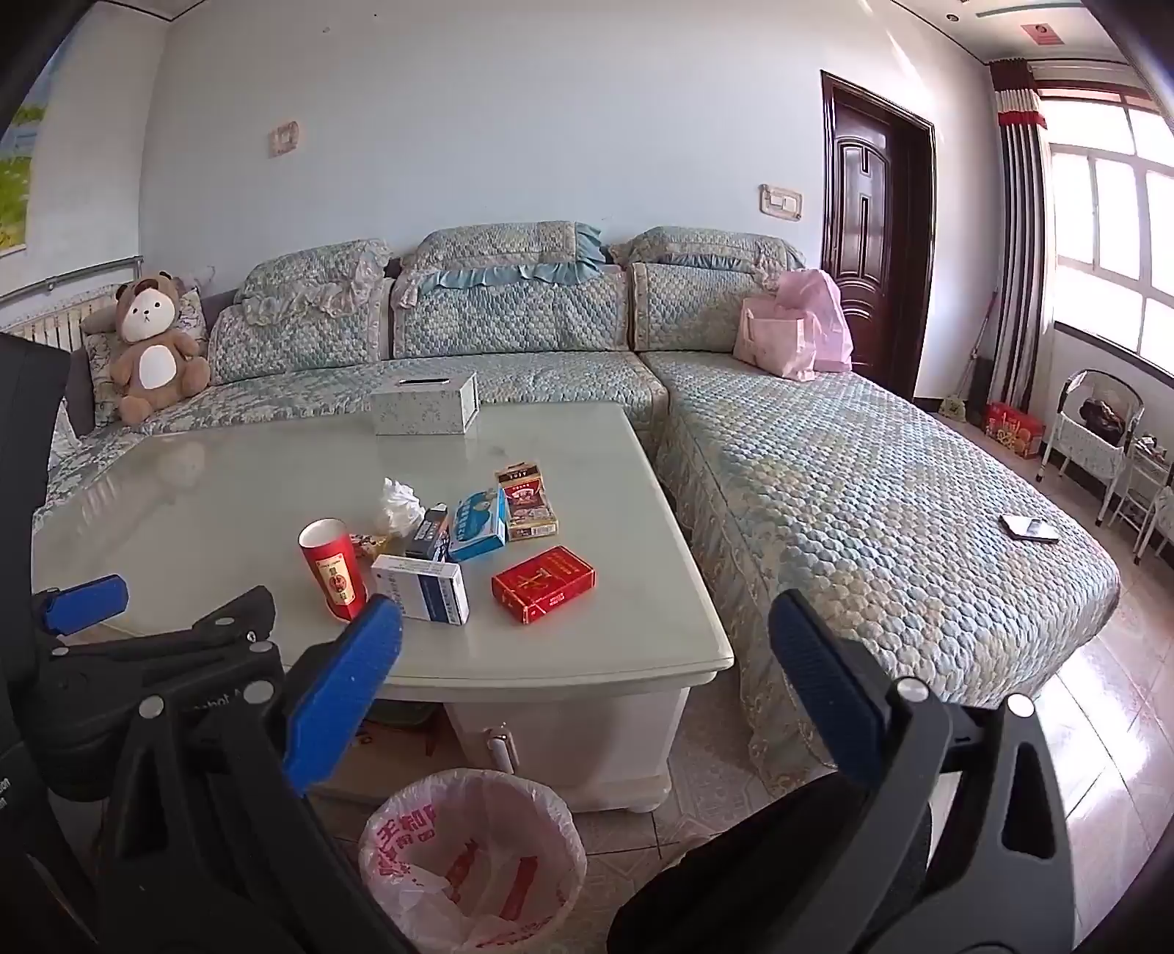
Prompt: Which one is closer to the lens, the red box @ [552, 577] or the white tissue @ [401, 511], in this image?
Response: The red box, it seems.

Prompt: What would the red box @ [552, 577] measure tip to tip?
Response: Around 9.4 centimetres, longest side.

